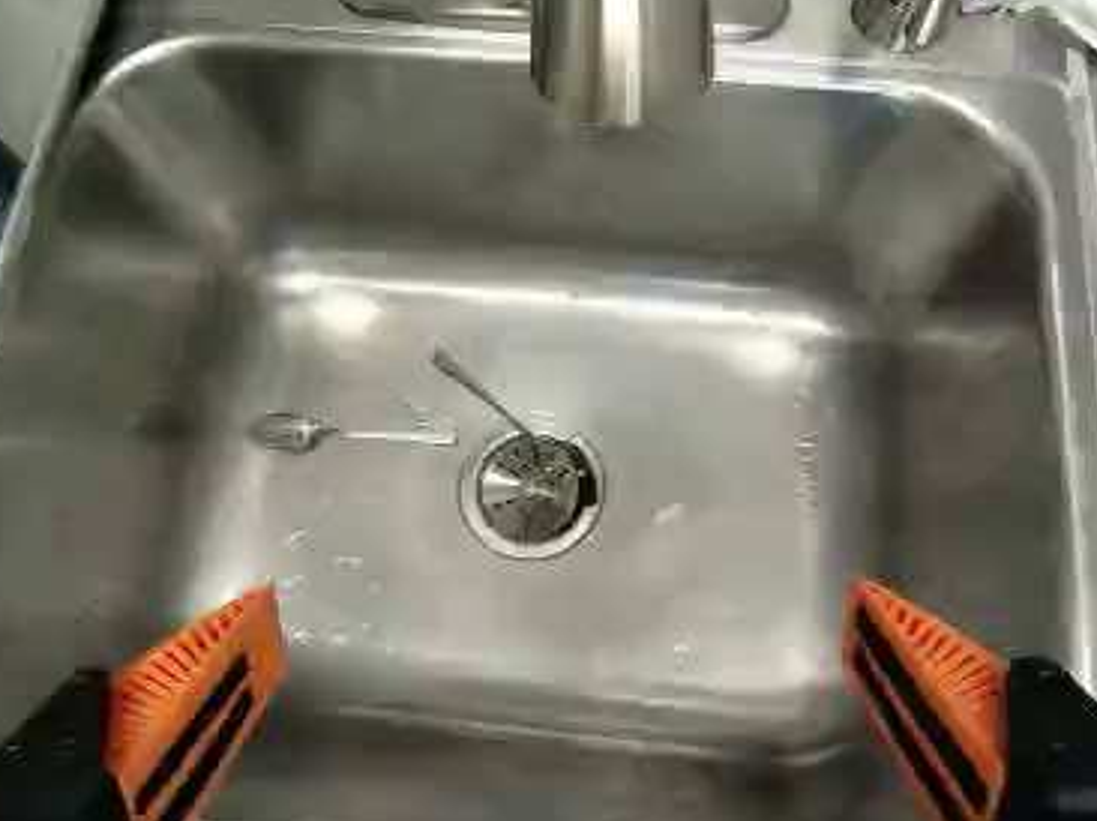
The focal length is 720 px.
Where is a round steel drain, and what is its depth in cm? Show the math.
Pixel: (535, 489)
Endpoints: (463, 490), (600, 503)
Apparent size = √((600 − 463)² + (503 − 490)²) = 138 px
Physical size ≈ 10.4 cm
Depth = focal length × physical size ÷ apparent size = 720 × 10.4 ÷ 138 = 54.3 cm
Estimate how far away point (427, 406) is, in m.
0.556
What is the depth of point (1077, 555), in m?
0.341
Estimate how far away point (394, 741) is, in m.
0.455
